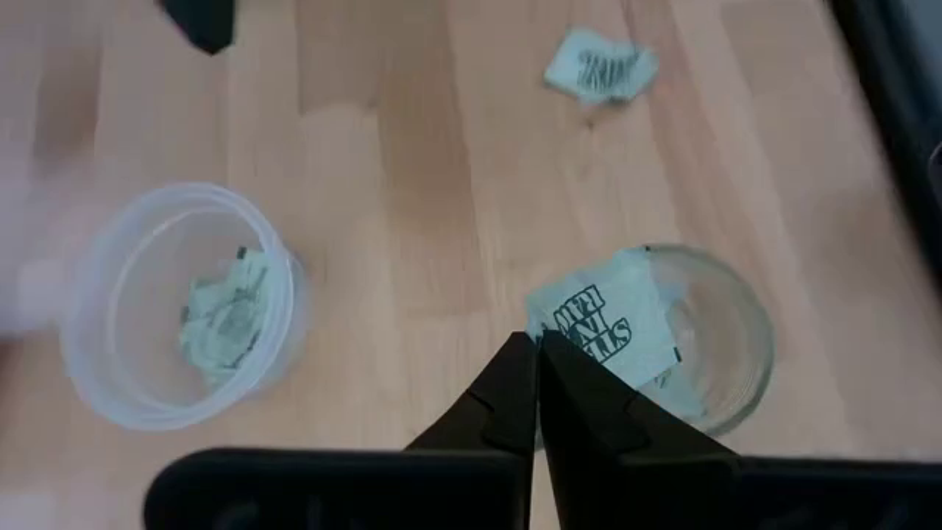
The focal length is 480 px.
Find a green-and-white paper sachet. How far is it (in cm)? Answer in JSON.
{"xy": [604, 71], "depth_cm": 25.0}
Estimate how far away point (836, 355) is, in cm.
20.6
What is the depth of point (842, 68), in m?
0.234
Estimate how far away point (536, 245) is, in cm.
23.8
